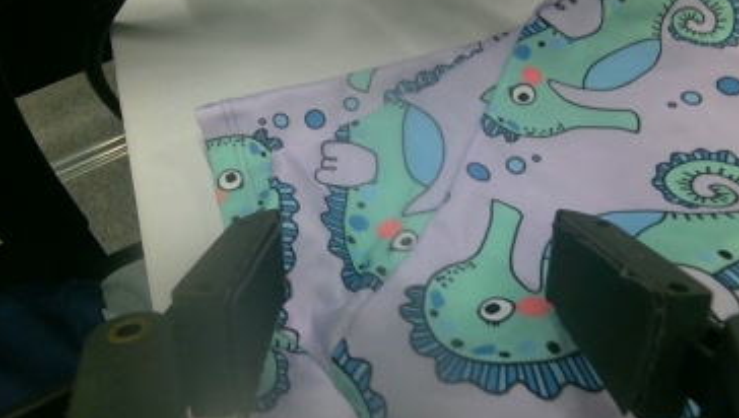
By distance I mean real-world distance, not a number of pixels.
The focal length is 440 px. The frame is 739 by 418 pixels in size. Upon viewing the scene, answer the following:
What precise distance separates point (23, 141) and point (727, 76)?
0.426 meters

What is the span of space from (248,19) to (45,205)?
252 millimetres

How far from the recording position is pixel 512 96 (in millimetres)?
161

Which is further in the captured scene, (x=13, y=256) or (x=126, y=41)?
(x=13, y=256)

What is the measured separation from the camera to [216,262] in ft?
0.252

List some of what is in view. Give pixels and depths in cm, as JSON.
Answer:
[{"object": "cloth", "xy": [577, 110], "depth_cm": 15.7}]

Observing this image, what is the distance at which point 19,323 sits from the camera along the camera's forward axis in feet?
0.768

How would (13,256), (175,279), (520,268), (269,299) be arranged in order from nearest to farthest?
(269,299) < (520,268) < (175,279) < (13,256)

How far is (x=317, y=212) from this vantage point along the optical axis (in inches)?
5.98

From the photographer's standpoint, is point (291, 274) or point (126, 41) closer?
point (291, 274)

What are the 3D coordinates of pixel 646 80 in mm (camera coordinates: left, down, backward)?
(-101, -47, -159)

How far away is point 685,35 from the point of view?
16.8cm

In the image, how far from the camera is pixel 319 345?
11.8 centimetres

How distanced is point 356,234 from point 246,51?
0.135 metres

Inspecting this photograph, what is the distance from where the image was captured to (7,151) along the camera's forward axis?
0.328 meters

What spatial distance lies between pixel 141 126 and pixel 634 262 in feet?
0.672

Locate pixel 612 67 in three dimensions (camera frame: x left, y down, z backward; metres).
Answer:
(-0.091, -0.053, -0.163)

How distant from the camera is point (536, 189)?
0.140 meters
